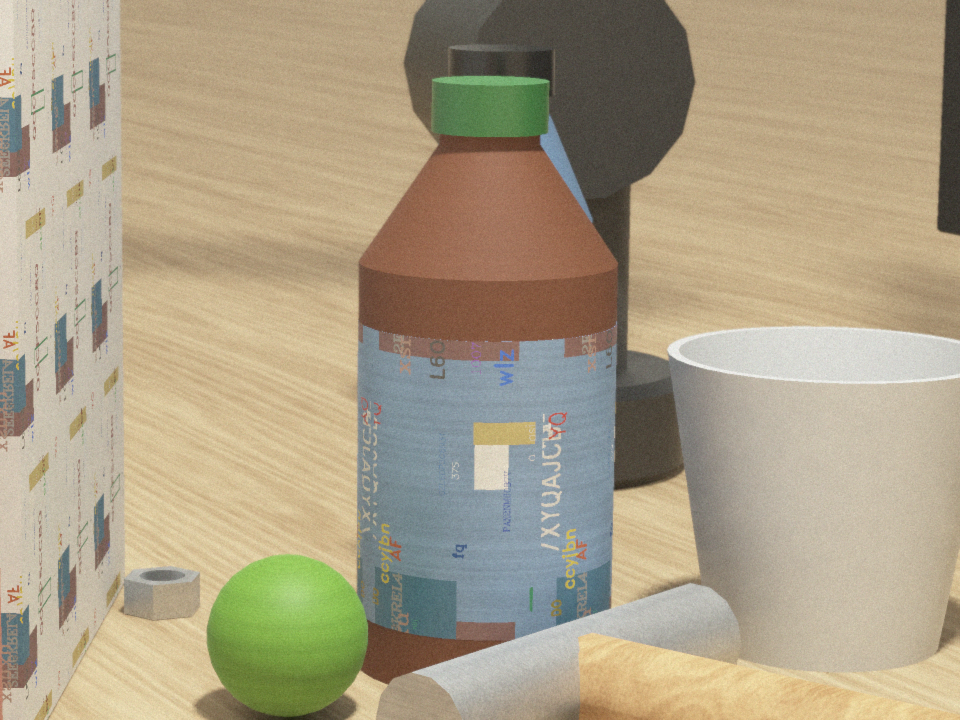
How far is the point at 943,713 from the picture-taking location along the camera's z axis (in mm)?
641

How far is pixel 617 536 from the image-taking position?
0.912m

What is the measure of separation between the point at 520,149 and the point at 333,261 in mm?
775

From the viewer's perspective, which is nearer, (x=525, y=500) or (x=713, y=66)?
(x=525, y=500)

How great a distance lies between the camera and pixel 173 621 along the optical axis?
80.6cm

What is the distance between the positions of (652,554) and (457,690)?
23.7 cm

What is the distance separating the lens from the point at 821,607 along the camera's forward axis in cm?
75.8

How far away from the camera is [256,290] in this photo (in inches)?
55.30

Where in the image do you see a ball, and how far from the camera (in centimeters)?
(287,635), 69.9 centimeters

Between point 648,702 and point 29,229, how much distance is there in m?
0.181

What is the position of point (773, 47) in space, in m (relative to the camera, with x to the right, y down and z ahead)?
(0.321, -0.341, 3.179)

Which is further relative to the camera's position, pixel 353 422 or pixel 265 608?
pixel 353 422

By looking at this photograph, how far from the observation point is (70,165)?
0.734 meters

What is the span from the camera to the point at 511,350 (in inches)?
28.42

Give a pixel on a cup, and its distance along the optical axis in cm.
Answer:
[824, 488], 74.7 cm

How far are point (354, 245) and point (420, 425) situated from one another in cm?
84.3

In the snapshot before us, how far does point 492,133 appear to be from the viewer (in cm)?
73.1

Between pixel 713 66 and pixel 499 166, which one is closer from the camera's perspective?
pixel 499 166

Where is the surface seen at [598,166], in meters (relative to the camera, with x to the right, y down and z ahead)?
(0.039, -0.064, 0.960)
